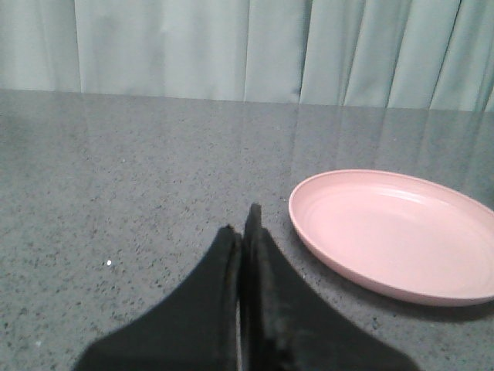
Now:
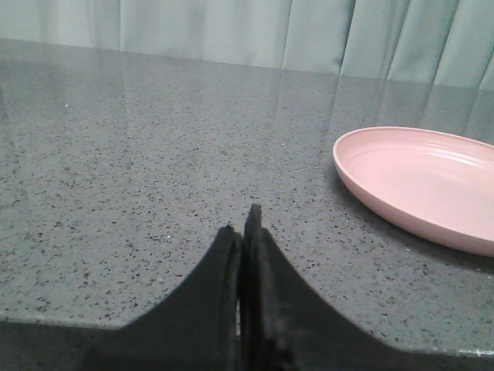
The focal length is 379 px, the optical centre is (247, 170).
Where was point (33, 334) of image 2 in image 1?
out of view
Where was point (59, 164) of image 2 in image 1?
[22, 237]
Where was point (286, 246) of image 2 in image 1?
hidden
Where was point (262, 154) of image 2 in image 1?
[224, 206]
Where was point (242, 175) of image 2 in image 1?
[205, 232]
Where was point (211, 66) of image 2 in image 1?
[174, 103]
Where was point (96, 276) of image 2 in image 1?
[62, 368]
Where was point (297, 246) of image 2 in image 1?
hidden
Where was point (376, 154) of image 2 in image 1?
[331, 197]
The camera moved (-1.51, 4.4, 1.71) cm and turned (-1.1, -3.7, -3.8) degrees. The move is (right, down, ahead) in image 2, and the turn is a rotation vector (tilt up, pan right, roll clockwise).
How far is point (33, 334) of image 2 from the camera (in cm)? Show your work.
Match in image 1: out of view, so can't triangulate
Depth ~ 18.4 cm
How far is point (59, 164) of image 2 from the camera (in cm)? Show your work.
Match in image 1: (22, 237)
Lens distortion: small
Corrected for the turn = (22, 237) rotated by (1.1, 3.7, 3.8) degrees = (51, 214)
Disparity in y = 214 - 164 = 50 px
Pixels from centre = 214 - 170 = 44 px
Depth = (focal length * move down - pixels from centre * move ahead) / disparity = (379 * 4.4 - 44 * 1.71) / 50 = (1667.6 - 75.24) / 50 = 1592.36 / 50 = 31.8 cm
